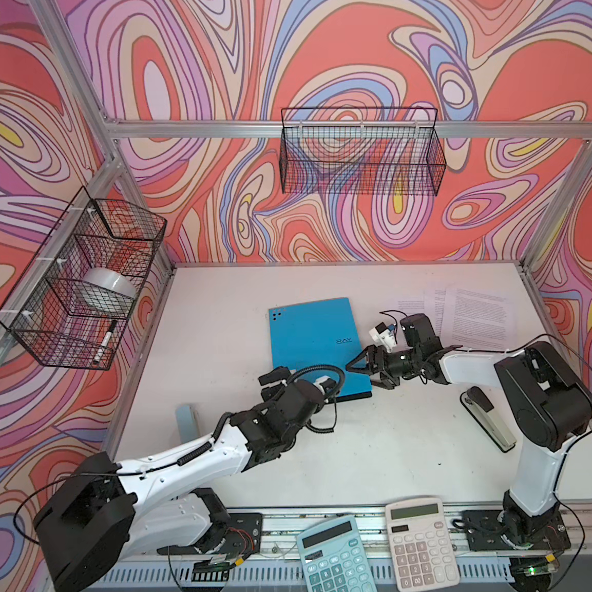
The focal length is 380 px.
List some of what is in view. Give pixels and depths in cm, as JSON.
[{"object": "white tape roll", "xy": [116, 281], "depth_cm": 75.6}]
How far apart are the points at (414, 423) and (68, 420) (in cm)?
76.4
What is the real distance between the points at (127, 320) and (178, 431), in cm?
26.5
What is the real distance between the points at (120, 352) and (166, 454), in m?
0.613
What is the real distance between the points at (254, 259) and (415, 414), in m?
0.718
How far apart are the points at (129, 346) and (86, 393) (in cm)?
20.3
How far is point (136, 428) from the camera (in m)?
0.894
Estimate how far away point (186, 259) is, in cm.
125.7
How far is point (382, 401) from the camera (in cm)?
92.4
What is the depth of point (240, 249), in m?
1.234
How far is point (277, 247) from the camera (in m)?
1.227
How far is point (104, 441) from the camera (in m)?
0.912
